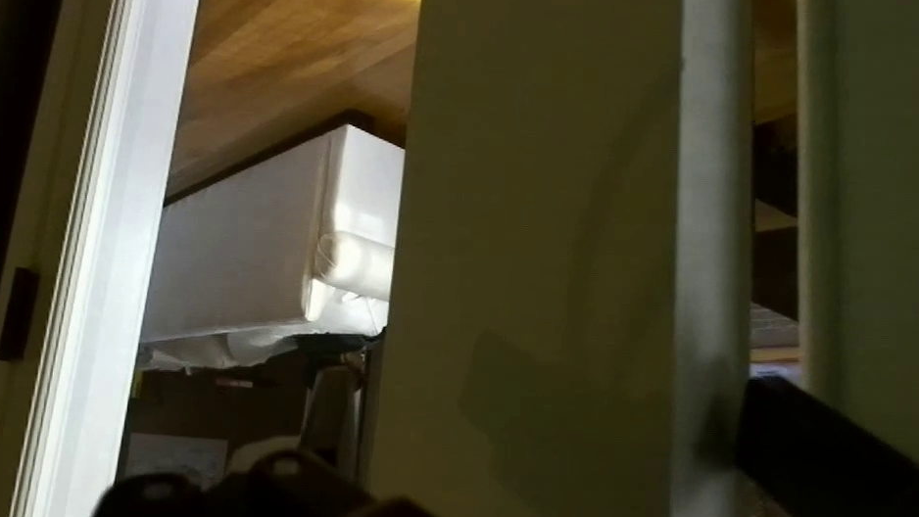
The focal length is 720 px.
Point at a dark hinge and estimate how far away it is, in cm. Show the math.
Pixel: (20, 314)
Opposite edges: (9, 360), (29, 269)
Span in pixels = √((29 − 9)² + (360 − 269)²) = 93 px
Real span ≈ 10.6 cm
Distance = focal length × real span / span in pixels = 720 × 10.6 / 93 = 82.1 cm
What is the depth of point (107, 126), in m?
0.870
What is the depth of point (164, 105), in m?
0.935
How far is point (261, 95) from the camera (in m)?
3.008
